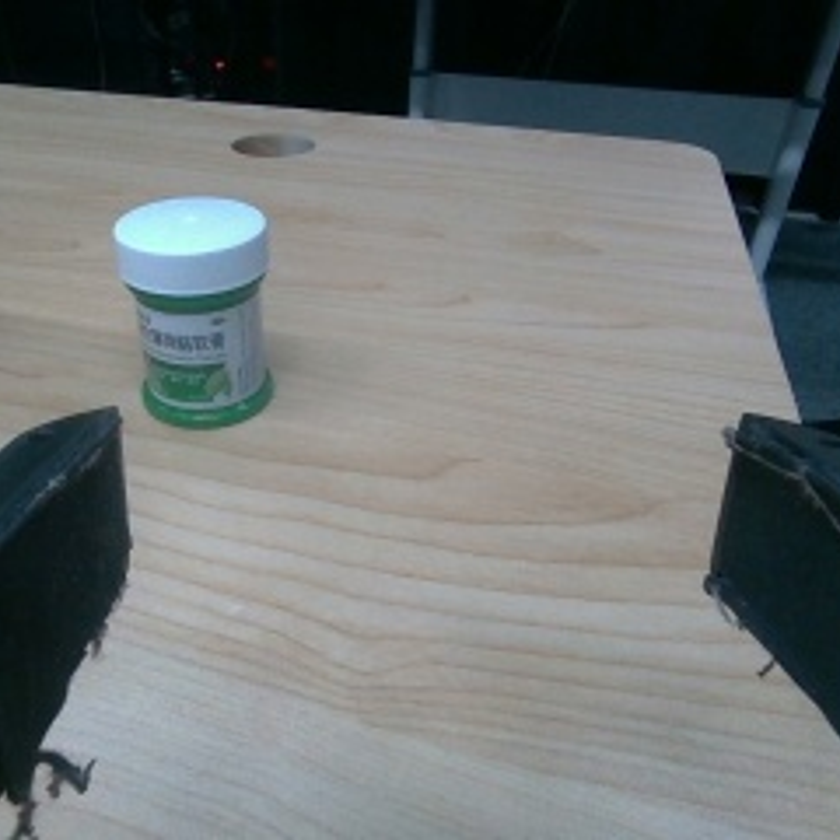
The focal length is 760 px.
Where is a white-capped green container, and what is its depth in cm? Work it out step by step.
Pixel: (190, 239)
Edge pixels: (190, 197), (195, 424)
Size in pixels = √((195 − 190)² + (424 − 197)²) = 227 px
True size ≈ 6.2 cm
Distance from the camera = focal length × true size ÷ size in pixels = 760 × 6.2 ÷ 227 = 20.8 cm
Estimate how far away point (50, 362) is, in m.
0.246
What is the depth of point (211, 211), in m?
0.201
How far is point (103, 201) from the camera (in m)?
0.368
